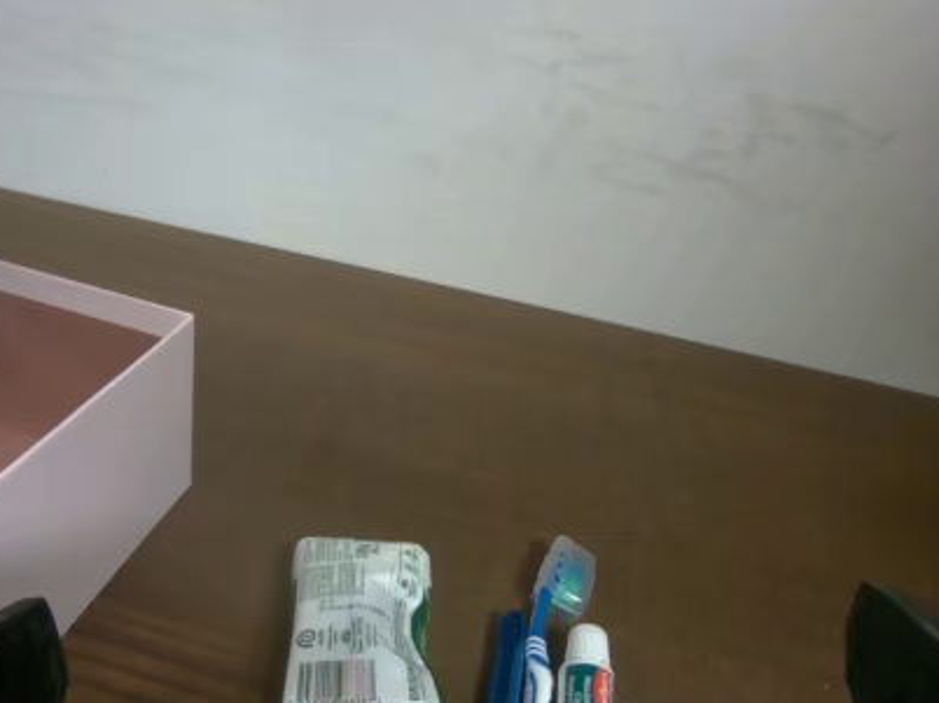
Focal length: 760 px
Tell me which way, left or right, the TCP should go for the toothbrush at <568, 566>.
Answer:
right
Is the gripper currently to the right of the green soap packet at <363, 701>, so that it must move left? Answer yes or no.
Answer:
yes
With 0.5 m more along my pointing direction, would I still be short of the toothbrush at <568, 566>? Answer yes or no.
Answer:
no
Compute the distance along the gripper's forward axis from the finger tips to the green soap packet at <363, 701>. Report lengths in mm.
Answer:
~104 mm
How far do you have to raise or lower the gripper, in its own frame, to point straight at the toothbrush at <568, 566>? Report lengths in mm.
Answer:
down 156 mm
